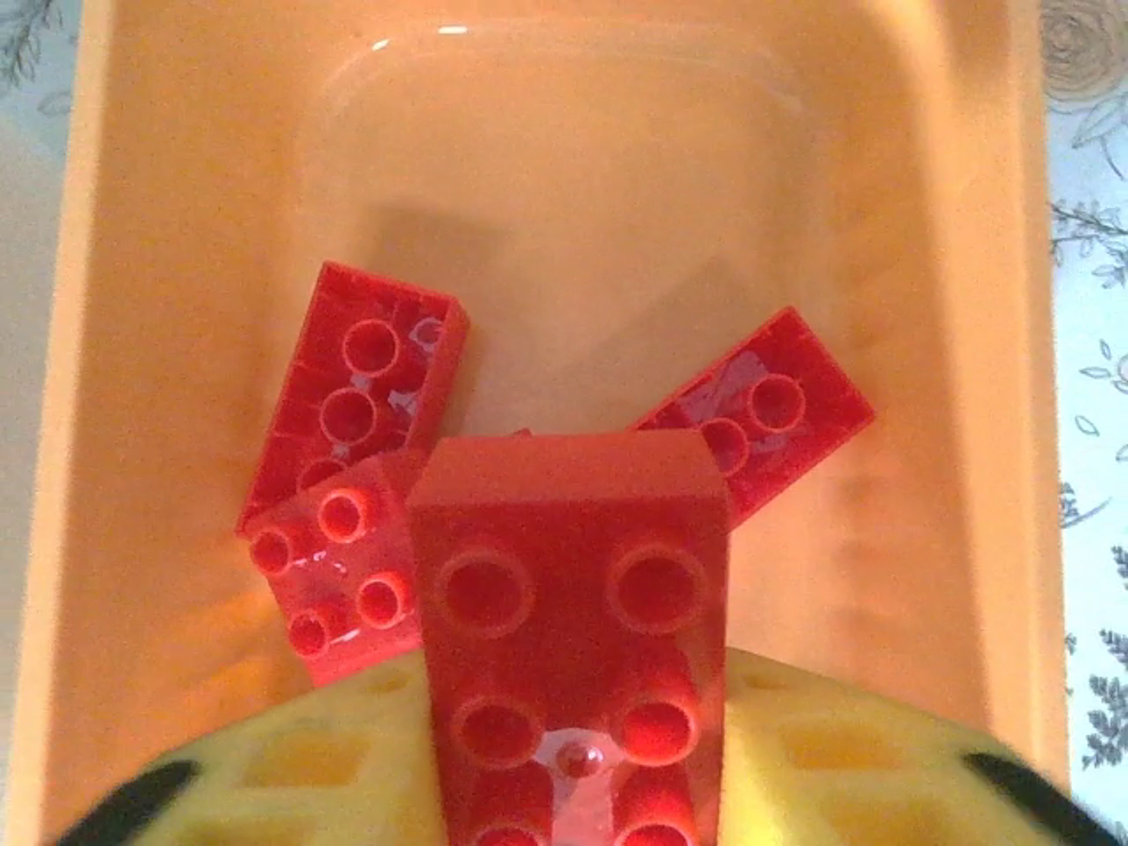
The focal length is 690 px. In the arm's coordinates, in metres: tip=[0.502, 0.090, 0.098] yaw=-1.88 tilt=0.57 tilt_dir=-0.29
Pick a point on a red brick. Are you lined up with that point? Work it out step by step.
Red brick: at (573, 582)
Spot straight below the gripper: (577, 684)
Gap right in the picture ≈ -0.001 m
Gap up in the picture ≈ 0.016 m
Picture right, in the arm's axes = (cos(yaw), sin(yaw)) = (cos(-1.88), sin(-1.88)) = (-0.304, -0.953)
Picture up, in the arm's axes = (-sin(yaw), cos(yaw)) = (0.953, -0.304)
Move = gap right × picture right + gap up × picture up = -0.001 × (-0.304, -0.953) + 0.016 × (0.953, -0.304) = (0.016, -0.004) m
Target = tip + move = (0.502, 0.090) + (0.016, -0.004) = (0.518, 0.086) m
Distance to move = √(0.016² + (-0.004)²) = 0.016 m
Lined up (within 0.02 m)? 0.016 < 0.02, so yes
